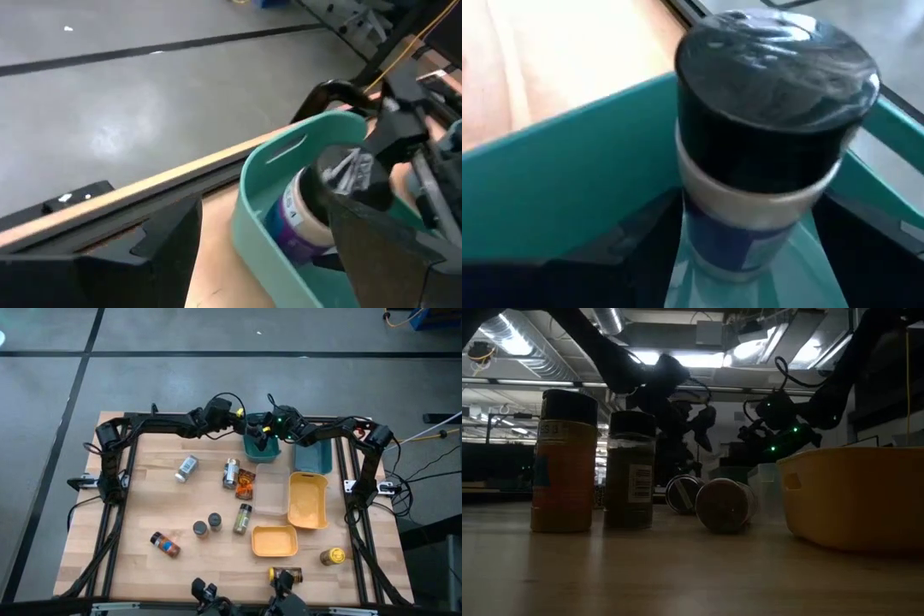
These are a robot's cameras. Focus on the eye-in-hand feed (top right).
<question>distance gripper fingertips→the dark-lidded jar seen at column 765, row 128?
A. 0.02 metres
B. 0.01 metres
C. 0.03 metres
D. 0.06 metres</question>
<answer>D.</answer>
